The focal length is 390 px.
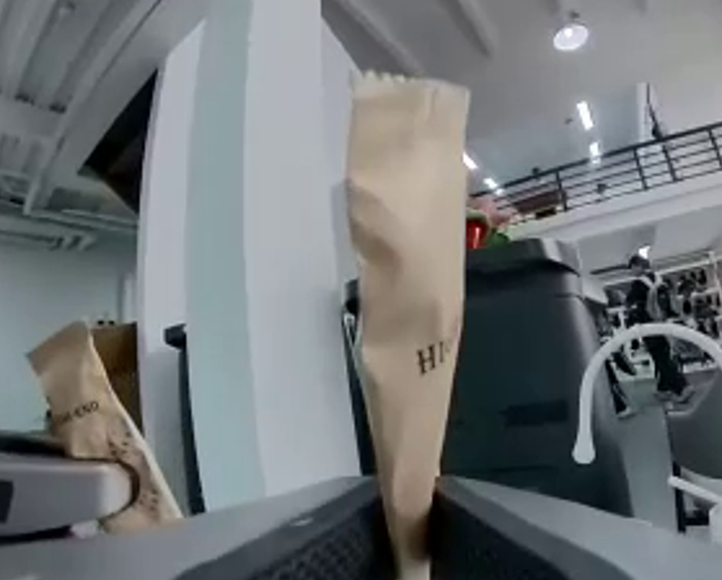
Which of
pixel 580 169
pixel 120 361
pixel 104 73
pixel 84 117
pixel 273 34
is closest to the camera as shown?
pixel 273 34

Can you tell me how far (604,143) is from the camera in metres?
5.478

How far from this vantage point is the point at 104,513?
0.511 ft

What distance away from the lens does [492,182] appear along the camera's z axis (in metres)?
6.855

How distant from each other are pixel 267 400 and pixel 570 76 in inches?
261.00

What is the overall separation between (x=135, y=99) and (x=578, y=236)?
19.355 feet

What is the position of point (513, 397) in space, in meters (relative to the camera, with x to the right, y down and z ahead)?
(0.282, 0.205, 0.682)

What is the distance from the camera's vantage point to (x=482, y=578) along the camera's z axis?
77 millimetres

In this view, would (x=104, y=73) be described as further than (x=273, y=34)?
Yes

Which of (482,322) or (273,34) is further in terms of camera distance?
(273,34)

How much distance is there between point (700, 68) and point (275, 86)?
21.849 ft

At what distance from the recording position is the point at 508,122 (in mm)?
6070

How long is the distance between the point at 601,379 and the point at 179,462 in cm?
143.5

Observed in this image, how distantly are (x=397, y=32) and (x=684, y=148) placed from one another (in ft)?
15.756

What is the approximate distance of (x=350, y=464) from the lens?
0.765 meters

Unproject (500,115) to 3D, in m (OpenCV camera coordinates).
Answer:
(2.336, -3.027, 6.069)

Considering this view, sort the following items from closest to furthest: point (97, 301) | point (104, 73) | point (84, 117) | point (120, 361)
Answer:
point (120, 361) < point (104, 73) < point (84, 117) < point (97, 301)

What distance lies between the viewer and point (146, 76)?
1873 millimetres

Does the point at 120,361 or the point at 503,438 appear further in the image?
the point at 120,361

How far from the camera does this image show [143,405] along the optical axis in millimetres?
1427

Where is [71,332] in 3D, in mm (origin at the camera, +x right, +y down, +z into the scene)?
(-149, 22, 183)

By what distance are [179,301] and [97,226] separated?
275.4 centimetres

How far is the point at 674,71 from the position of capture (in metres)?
4.224
